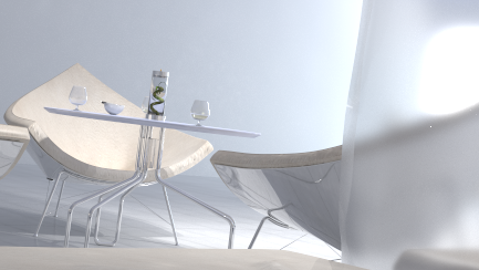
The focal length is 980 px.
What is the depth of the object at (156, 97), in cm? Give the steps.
Opposite edges: (160, 70), (155, 119)
Actual size ≈ 18.6 cm
Size in the image = √((160 - 155)² + (119 - 70)²) = 49 px
Depth = focal length · actual size / size in the image = 980 · 18.6 / 49 = 372.0 cm
